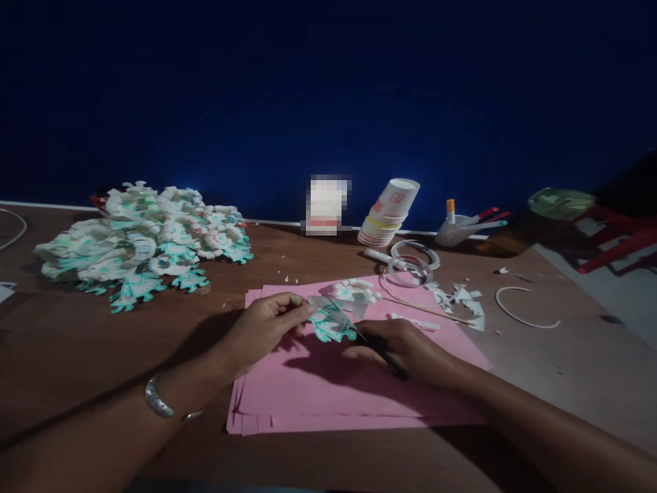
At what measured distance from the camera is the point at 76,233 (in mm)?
287

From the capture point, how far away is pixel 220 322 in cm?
30.0

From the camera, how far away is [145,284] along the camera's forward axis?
0.309 meters

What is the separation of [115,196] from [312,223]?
34.9 cm

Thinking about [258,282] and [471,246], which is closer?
[258,282]

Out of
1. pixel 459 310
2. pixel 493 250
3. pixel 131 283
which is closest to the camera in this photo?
pixel 131 283

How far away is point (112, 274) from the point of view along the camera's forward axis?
0.957 ft

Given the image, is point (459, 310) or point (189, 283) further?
point (459, 310)

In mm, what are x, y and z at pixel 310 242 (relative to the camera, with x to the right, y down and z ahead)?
(-40, -11, 473)

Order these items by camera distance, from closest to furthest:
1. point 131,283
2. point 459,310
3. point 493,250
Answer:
point 131,283
point 459,310
point 493,250

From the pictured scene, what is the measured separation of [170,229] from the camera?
0.325 meters

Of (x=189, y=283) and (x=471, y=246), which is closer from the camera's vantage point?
(x=189, y=283)

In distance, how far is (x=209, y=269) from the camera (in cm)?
37.6

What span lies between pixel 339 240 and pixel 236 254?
0.741 ft

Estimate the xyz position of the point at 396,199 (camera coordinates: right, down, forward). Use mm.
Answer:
(115, -107, 397)

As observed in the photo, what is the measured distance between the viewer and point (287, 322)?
231mm

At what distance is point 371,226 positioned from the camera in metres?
0.467

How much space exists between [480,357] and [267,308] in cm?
31.6

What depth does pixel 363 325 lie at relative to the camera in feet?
0.872

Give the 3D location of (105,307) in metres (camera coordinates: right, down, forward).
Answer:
(-0.333, 0.122, 0.286)

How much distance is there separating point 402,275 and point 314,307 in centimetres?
22.8

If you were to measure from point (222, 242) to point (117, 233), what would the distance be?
15.5 cm

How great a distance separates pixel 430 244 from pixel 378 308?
0.284 m
